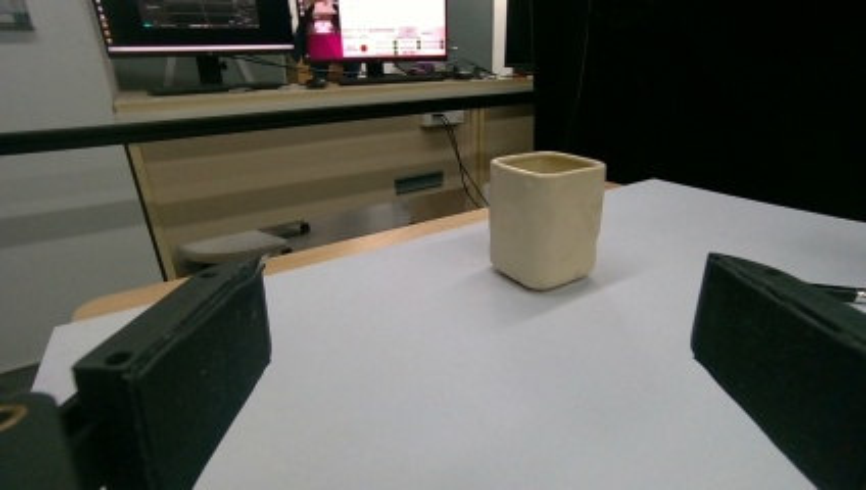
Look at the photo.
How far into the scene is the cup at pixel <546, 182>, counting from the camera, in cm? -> The camera sees the cup at pixel <546, 182> at a depth of 35.2 centimeters.
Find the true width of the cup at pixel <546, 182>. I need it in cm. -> The breadth of the cup at pixel <546, 182> is about 9.4 centimeters.
